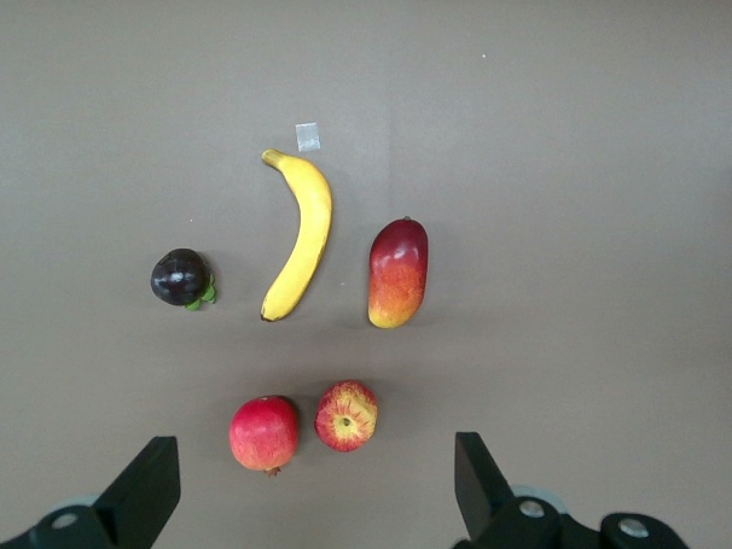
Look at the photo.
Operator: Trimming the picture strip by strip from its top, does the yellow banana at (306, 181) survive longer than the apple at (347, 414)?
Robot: No
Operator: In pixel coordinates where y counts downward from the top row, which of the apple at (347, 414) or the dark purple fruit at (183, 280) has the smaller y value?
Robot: The dark purple fruit
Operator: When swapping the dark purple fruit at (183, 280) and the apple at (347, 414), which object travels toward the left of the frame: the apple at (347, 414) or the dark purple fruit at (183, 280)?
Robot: The apple
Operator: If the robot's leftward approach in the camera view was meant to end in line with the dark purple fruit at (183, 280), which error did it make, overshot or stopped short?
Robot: Stopped short
